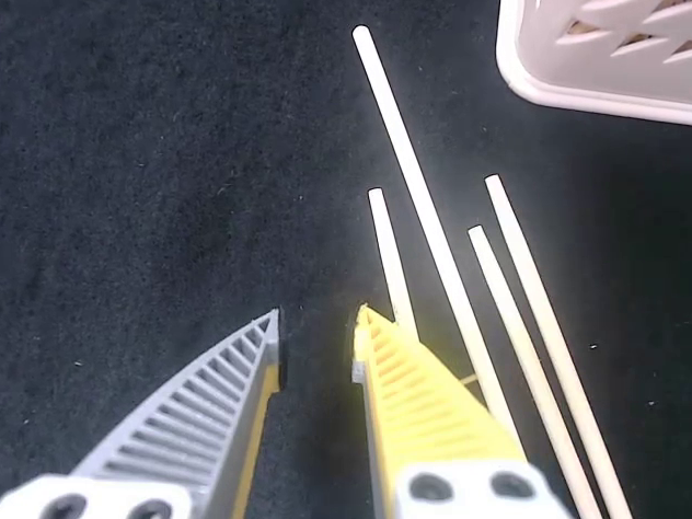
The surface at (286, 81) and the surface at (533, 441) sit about 13.9 centimetres from each other.
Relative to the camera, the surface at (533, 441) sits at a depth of 15.0 centimetres.
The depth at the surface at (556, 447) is 15.0 centimetres.
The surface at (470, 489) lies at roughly 7.2 centimetres from the camera.
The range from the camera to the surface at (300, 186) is 16.3 centimetres.
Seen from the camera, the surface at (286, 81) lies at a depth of 16.9 centimetres.
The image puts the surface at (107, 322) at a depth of 15.4 centimetres.
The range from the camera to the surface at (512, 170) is 16.5 centimetres.
